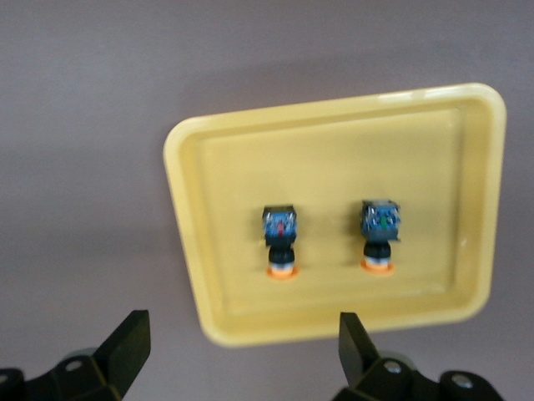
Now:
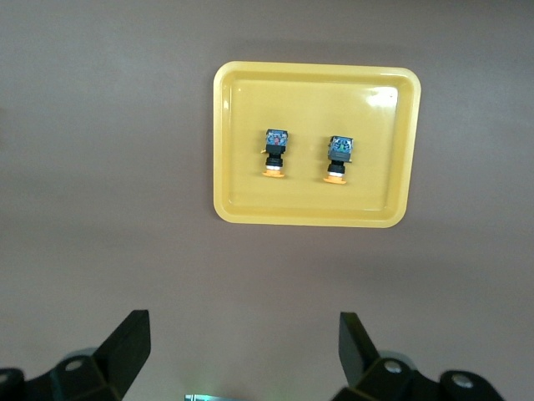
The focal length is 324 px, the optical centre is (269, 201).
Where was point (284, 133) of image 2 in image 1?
[290, 212]
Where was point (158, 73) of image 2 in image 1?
[78, 150]
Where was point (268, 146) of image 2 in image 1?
[269, 238]
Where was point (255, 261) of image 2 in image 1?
[276, 381]
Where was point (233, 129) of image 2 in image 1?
[210, 213]
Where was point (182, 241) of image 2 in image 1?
[168, 371]
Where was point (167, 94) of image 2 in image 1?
[99, 179]
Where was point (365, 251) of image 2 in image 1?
[429, 345]
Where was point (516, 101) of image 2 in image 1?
out of view
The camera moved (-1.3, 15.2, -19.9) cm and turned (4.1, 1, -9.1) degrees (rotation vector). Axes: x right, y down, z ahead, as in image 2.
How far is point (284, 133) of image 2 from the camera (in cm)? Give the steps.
Same point in image 1: (290, 212)
Lens distortion: small
With the camera's turn undone = (290, 212) rotated by (-4.1, -1, 9.1) degrees = (281, 238)
Disparity in y = 238 − 133 = 105 px
Pixels from centre = 238 − 201 = 37 px
Depth = (focal length × move down − pixels from centre × move ahead) ÷ disparity = (324 × 15.2 − 37 × (-19.9)) ÷ 105 = (4924.8 − (-736.3)) ÷ 105 = 5661.1 ÷ 105 = 53.9 cm
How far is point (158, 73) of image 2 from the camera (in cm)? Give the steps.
Same point in image 1: (78, 150)
Lens distortion: small
With the camera's turn undone = (78, 150) rotated by (-4.1, -1, 9.1) degrees = (81, 143)
Disparity in x = 81 − 158 = -77 px
Pixels from centre = 81 − 269 = -188 px
Depth = (focal length × move right − pixels from centre × move ahead) ÷ disparity = (324 × (-1.3) − (-188) × (-19.9)) ÷ (-77) = (-421.2 − 3741.2) ÷ (-77) = -4162.4 ÷ (-77) = 54.1 cm
